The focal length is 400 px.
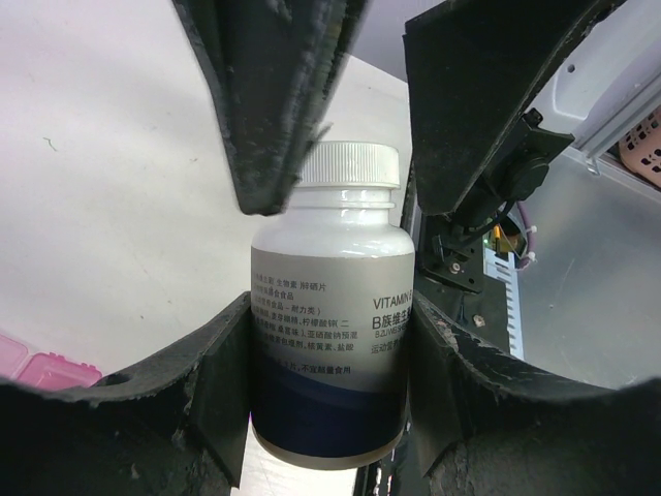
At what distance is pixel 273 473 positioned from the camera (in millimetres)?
247

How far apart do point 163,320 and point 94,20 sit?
356 millimetres

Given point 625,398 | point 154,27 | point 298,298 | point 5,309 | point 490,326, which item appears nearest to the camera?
point 625,398

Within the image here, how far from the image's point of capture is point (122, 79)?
389mm

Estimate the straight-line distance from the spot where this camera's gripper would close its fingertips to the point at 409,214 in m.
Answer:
0.295

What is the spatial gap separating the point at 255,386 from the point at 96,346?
18.6cm

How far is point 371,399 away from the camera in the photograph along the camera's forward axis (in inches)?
4.21

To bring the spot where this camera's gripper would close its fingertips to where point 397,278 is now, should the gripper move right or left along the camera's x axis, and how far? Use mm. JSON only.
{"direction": "right", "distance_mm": 18}

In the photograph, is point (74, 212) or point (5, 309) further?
point (74, 212)

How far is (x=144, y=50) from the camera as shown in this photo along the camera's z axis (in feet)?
1.391

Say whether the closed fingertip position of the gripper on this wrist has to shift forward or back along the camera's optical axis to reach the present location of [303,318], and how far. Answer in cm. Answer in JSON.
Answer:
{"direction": "back", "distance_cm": 4.7}

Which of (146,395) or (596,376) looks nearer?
(146,395)

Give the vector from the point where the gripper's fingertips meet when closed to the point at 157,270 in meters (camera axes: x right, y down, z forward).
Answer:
(-0.129, -0.002, 0.144)

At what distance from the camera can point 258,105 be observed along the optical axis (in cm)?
7.4

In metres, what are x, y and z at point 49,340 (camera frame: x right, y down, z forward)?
(-0.176, 0.057, 0.243)

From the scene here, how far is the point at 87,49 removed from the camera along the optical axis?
0.395 meters

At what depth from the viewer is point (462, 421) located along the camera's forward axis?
7.8cm

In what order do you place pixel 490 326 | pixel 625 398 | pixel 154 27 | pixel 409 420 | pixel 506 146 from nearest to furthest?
pixel 625 398
pixel 409 420
pixel 506 146
pixel 490 326
pixel 154 27

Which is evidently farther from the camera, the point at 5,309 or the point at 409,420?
the point at 409,420

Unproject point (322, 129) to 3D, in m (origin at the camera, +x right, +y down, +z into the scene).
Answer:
(-0.016, -0.133, 0.456)

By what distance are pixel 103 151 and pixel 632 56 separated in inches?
16.13

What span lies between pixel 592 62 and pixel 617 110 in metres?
0.421

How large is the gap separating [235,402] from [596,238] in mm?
565

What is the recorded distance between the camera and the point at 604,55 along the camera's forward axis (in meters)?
0.280

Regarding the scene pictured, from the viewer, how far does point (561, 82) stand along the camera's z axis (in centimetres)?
29.3

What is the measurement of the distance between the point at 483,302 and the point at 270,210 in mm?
346

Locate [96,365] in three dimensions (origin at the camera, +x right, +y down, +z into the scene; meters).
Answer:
(-0.148, 0.072, 0.245)
